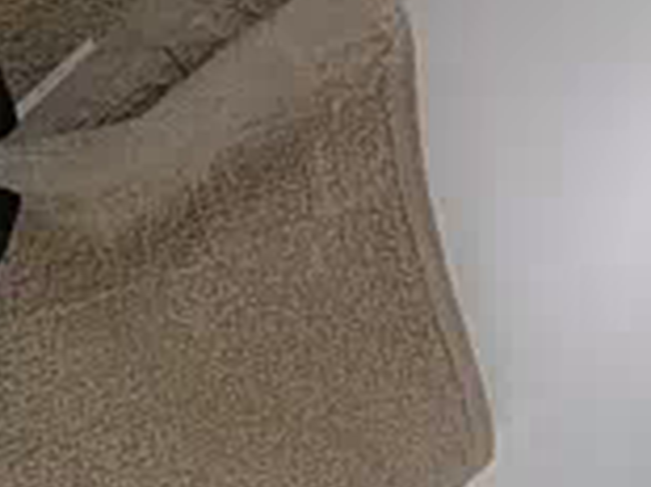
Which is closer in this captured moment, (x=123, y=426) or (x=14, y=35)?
(x=123, y=426)

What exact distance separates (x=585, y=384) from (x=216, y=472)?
169mm

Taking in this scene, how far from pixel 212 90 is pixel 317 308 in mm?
64

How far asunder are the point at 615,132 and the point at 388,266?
0.143 m

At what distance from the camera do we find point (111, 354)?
0.220 m

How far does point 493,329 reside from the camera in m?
0.331

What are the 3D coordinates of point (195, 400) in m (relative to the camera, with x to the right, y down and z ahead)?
(-0.032, 0.038, 0.229)

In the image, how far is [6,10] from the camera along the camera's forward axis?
0.253 metres

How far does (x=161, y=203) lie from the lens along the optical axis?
0.730 feet

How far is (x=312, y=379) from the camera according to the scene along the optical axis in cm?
24.6

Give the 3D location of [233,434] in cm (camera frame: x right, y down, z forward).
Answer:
(-2.3, 4.7, 23.4)

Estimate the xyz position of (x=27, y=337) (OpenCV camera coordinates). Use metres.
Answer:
(-0.069, 0.022, 0.214)

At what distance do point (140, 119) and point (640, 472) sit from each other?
0.788 ft

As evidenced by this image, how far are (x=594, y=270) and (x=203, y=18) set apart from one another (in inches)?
7.30

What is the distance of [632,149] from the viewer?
1.168 feet

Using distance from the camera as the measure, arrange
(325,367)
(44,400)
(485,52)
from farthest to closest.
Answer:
(485,52) > (325,367) > (44,400)

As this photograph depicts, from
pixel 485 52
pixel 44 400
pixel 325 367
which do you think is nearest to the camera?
pixel 44 400

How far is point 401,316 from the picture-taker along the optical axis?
0.262 metres

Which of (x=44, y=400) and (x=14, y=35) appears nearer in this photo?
(x=44, y=400)

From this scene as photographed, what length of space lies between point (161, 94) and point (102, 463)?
3.69 inches

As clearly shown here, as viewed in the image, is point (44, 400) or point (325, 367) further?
point (325, 367)

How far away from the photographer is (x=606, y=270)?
351mm

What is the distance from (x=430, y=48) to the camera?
320 millimetres
